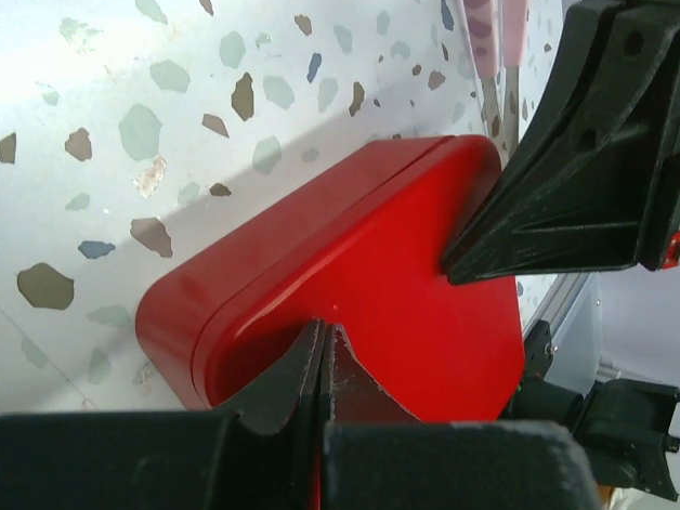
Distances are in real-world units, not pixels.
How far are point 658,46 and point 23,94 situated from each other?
202 millimetres

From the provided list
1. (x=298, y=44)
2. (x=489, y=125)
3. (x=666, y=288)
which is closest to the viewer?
(x=298, y=44)

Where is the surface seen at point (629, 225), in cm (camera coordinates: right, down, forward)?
(12.0, -1.2, 17.0)

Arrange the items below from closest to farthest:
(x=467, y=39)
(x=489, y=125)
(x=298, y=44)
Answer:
1. (x=298, y=44)
2. (x=467, y=39)
3. (x=489, y=125)

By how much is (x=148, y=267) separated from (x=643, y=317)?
69.7cm

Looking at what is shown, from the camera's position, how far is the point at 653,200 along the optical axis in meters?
0.161

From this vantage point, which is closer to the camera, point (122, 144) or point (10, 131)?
point (10, 131)

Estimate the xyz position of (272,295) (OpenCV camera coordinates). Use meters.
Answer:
(-0.022, 0.013, 0.140)

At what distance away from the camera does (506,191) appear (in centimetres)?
18.2

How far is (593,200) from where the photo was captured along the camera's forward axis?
0.576ft

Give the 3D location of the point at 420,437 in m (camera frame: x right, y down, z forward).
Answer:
(0.006, 0.014, 0.032)

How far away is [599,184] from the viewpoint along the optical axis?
0.171 m

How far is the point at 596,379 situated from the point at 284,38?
0.745 metres

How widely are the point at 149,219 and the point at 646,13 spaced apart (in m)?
0.191

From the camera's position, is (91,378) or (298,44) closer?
(91,378)

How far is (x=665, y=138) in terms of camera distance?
14.6 cm

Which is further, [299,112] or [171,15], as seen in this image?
[299,112]

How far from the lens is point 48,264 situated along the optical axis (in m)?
0.150

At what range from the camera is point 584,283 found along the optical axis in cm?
56.2

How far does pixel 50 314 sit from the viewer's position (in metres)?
0.153

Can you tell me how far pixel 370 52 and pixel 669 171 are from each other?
0.535 feet

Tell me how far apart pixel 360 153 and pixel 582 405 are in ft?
1.070

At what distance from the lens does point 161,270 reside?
0.584 ft
